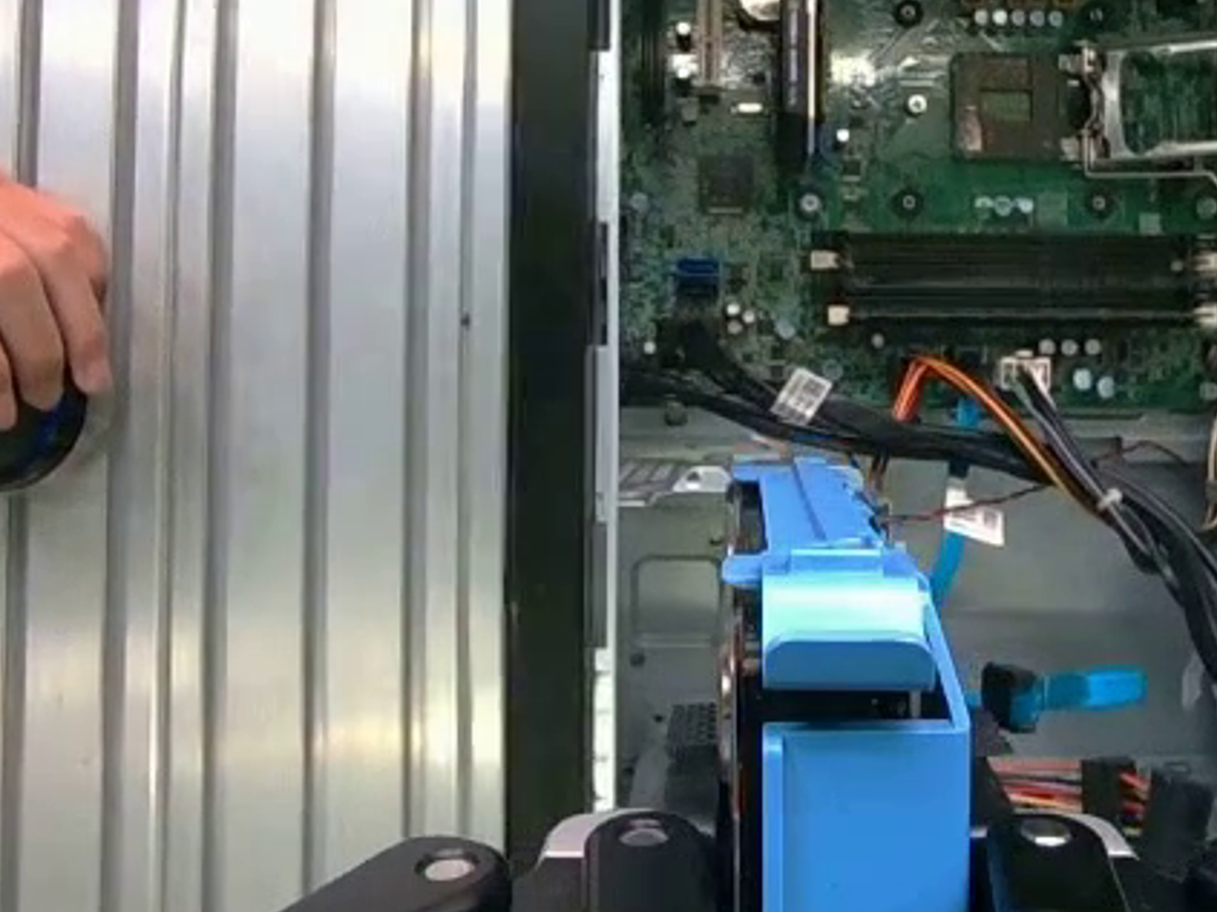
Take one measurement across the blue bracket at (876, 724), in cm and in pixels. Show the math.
Physical span ≈ 2.1 cm
Edge pixels: (762, 736), (968, 716)
Span in the image = √((968 − 762)² + (736 − 716)²) = 207 px
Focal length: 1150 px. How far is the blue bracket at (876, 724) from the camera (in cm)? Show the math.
Depth = focal length × physical span / span in the image = 1150 × 2.1 / 207 = 11.7 cm
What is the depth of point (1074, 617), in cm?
45.1
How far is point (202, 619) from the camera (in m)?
0.452
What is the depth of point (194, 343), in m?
0.457
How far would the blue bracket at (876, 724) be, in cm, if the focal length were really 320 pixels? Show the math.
Depth = focal length × physical span / span in the image = 320 × 2.1 / 207 = 3.2 cm
